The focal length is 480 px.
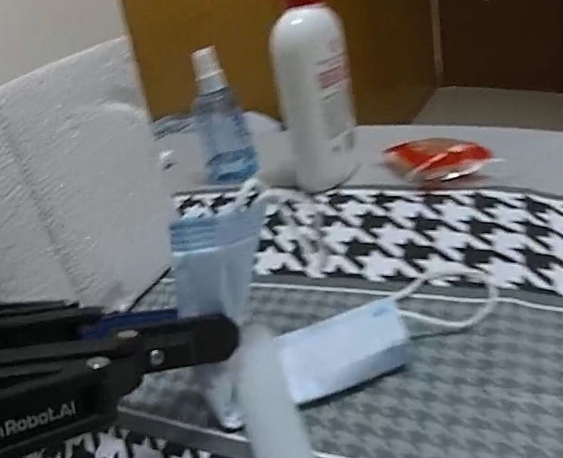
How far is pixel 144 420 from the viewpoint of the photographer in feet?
0.689

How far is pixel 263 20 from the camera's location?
139.8 centimetres

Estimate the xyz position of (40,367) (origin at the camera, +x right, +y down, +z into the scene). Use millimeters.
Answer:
(-72, 35, 122)

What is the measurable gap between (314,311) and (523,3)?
3750 millimetres

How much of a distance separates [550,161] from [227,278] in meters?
0.311

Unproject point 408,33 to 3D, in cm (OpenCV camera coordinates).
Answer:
(71.8, -126.5, 276.8)

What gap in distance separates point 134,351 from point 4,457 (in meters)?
0.060

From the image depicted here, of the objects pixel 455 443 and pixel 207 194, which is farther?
pixel 207 194

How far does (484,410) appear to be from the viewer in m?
0.166

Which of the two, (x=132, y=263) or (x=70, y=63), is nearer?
(x=70, y=63)

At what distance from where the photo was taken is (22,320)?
172mm

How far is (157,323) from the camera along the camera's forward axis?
0.169 m

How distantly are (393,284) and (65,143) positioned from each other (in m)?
0.201

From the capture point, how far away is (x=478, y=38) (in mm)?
3340

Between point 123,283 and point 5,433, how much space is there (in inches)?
7.66

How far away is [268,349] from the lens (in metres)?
0.206

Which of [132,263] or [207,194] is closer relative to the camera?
[132,263]

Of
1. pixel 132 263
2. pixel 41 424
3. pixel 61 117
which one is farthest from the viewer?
pixel 132 263

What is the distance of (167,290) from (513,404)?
0.223m

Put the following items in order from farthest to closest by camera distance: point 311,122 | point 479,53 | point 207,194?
point 479,53, point 207,194, point 311,122

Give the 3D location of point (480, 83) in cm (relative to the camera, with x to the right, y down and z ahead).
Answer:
(152.2, -125.2, 352.2)

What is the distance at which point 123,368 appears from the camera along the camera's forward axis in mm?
137

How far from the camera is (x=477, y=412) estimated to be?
167 millimetres
